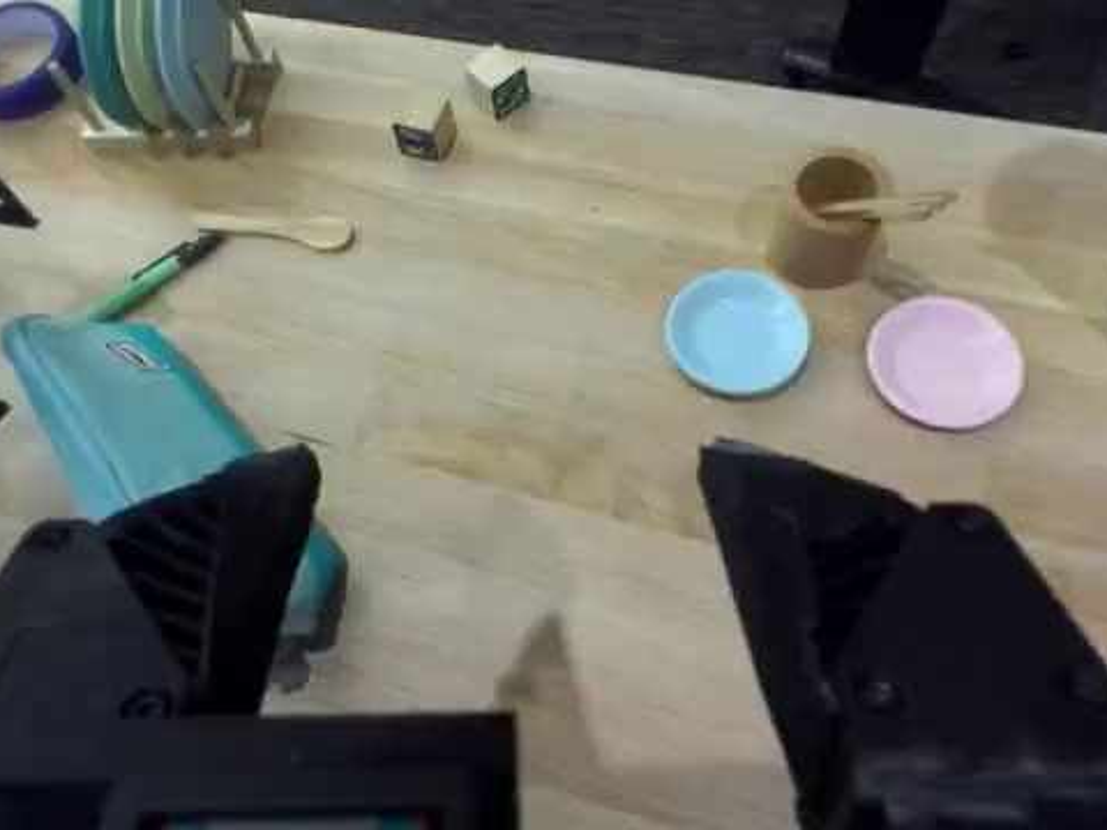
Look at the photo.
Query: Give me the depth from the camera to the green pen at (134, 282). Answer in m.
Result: 0.540
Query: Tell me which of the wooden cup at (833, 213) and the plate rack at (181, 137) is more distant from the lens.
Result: plate rack
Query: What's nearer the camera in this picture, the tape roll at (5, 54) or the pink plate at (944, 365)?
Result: pink plate
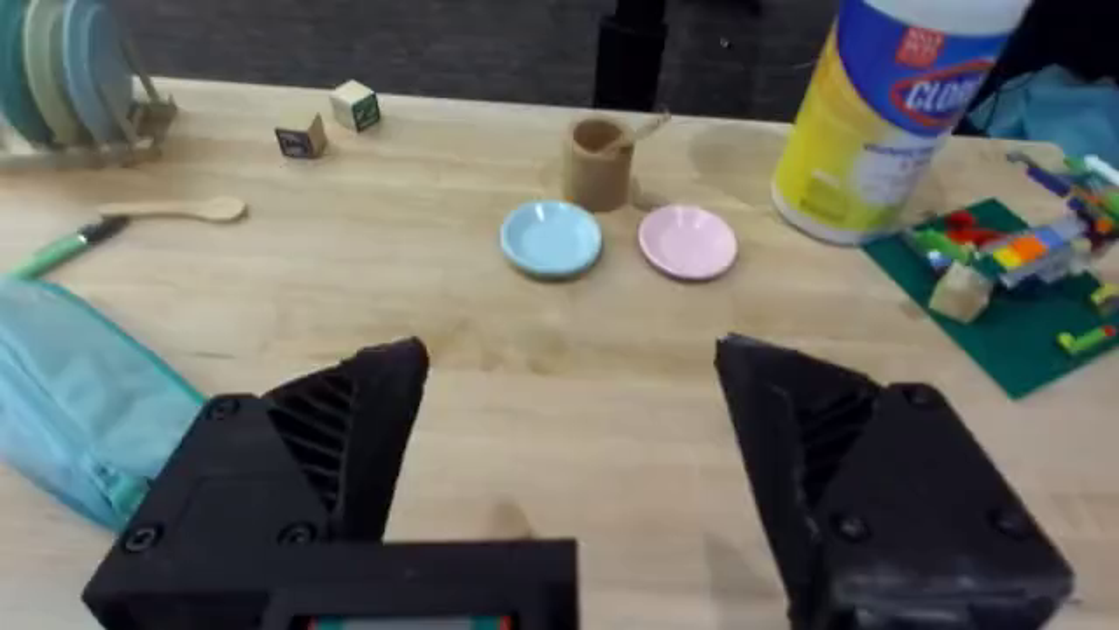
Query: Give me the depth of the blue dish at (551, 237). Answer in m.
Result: 0.508
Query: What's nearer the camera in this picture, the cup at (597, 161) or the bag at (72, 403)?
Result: bag
